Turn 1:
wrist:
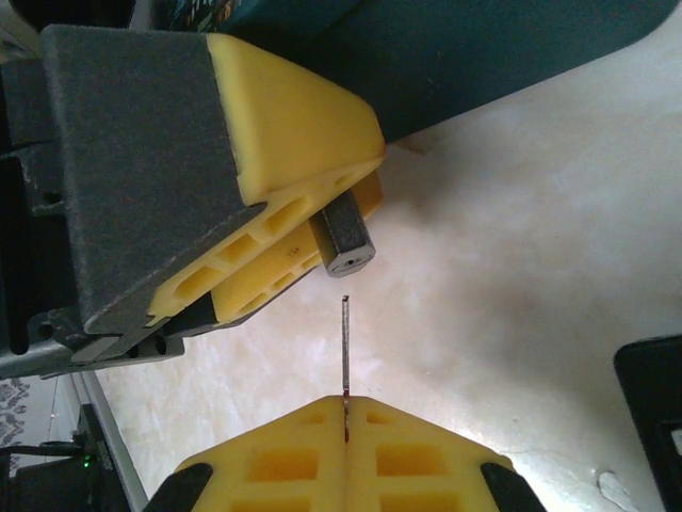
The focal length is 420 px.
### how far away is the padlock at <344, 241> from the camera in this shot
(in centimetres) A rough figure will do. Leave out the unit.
10

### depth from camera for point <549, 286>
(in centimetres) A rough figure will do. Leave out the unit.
11

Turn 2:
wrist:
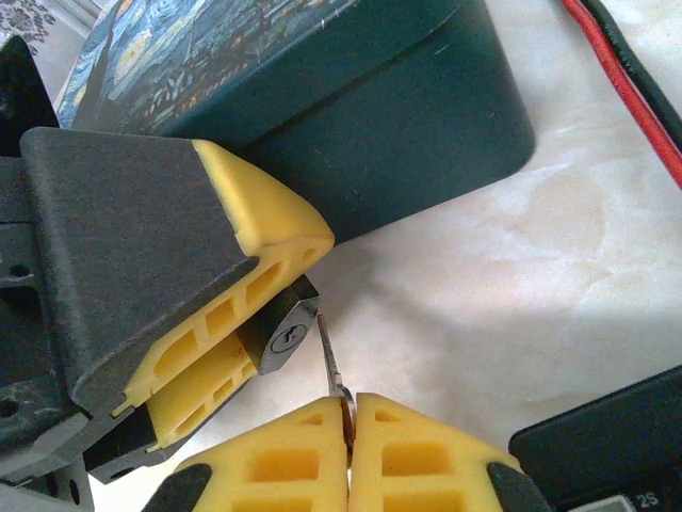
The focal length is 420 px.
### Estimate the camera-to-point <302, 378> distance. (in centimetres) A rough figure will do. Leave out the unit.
15

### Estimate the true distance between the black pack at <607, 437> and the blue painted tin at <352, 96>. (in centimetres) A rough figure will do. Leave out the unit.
9

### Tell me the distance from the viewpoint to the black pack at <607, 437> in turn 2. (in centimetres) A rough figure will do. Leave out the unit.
8

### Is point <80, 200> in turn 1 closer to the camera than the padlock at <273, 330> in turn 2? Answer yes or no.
Yes

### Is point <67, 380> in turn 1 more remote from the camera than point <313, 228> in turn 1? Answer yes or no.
Yes

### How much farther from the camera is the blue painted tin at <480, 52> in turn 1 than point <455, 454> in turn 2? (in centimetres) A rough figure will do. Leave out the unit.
3

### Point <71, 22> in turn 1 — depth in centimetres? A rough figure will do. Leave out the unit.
12

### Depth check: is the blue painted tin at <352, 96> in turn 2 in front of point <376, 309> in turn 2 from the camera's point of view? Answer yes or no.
Yes

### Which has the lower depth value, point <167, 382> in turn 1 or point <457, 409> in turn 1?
point <457, 409> in turn 1

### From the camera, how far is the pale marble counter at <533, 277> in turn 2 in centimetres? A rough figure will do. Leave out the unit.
11

